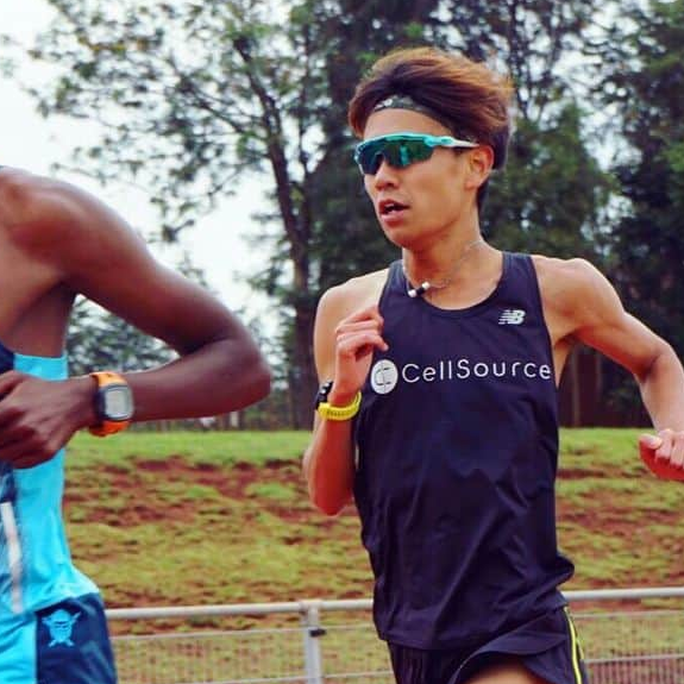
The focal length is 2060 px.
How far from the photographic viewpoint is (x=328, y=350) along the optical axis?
191 inches

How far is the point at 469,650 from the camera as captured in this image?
439cm

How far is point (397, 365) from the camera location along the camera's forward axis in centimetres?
459

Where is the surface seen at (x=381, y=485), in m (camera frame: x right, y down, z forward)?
(0.09, 0.32, 4.52)

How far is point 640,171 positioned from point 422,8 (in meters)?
7.81

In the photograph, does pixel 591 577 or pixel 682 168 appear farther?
pixel 682 168

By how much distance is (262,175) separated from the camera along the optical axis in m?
26.8

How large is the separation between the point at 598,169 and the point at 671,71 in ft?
15.2

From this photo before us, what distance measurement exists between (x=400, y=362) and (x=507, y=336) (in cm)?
25

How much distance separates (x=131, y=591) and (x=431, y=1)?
9706 mm

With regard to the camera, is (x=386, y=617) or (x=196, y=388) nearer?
(x=196, y=388)

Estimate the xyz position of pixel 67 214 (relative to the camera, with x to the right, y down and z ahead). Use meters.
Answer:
(-0.48, -0.22, 3.55)

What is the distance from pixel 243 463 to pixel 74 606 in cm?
1888

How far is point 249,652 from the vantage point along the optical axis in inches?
440

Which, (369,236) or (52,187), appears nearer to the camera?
(52,187)

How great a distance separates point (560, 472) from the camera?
24.6 meters

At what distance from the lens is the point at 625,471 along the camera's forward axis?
81.3 ft

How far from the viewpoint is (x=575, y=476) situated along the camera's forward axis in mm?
24387

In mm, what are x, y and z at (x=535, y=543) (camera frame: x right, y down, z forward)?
(420, 436, 4475)

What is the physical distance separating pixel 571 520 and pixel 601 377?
985 centimetres

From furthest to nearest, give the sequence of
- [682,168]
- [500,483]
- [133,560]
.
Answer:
[682,168] > [133,560] > [500,483]

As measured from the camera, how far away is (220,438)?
75.8 ft

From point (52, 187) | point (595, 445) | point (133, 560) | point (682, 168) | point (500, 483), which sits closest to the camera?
point (52, 187)
